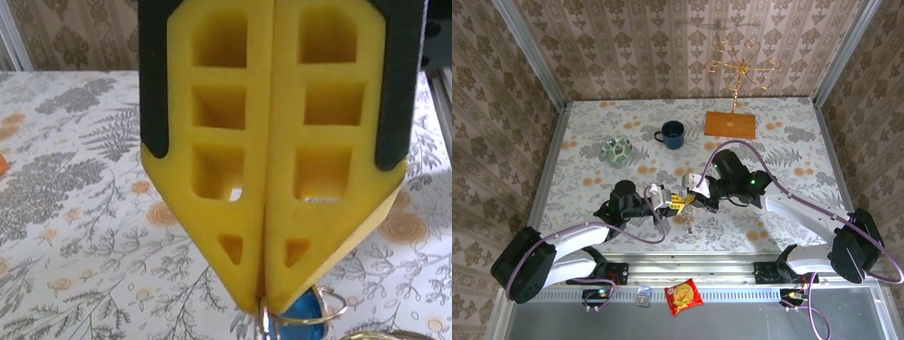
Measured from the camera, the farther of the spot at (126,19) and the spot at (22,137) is the spot at (126,19).
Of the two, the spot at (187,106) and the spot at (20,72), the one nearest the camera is the spot at (187,106).
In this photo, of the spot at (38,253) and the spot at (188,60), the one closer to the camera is the spot at (188,60).
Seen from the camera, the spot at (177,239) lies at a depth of 0.361 metres.
